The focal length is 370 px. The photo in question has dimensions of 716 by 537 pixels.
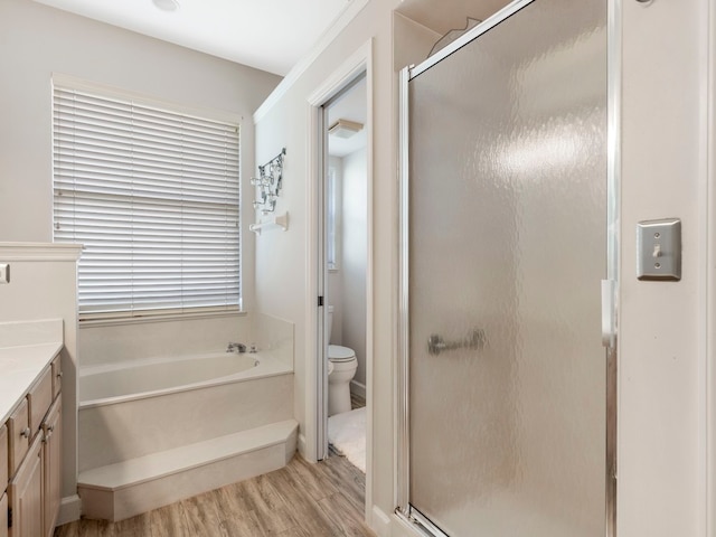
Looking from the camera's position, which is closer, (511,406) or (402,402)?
(511,406)

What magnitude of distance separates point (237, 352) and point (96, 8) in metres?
2.55

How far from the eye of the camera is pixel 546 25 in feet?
3.26

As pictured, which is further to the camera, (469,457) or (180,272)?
(180,272)

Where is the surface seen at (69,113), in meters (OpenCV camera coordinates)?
(-1.99, -1.07, 2.55)

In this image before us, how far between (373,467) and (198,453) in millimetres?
1075

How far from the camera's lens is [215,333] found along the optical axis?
3.07 meters

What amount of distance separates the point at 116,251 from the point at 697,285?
10.4 ft

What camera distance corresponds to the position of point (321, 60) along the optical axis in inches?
84.6

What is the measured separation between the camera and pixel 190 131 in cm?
299

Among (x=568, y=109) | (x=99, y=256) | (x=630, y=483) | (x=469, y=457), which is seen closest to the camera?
(x=630, y=483)

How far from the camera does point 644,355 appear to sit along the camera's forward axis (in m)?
0.76

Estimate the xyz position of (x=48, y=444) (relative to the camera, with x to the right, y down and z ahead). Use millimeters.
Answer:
(-1230, 701, 1466)

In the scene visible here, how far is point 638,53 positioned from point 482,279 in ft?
2.23

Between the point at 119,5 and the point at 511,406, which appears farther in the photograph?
the point at 119,5

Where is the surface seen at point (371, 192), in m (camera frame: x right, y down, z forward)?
(0.06, -0.35, 1.71)

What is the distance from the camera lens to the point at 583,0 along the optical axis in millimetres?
905

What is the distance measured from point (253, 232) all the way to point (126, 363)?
1.38 meters

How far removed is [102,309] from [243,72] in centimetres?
219

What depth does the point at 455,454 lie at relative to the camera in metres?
1.34

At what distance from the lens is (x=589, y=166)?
2.99 ft

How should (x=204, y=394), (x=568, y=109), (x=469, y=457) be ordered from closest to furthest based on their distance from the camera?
(x=568, y=109), (x=469, y=457), (x=204, y=394)

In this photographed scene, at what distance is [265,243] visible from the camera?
2998mm
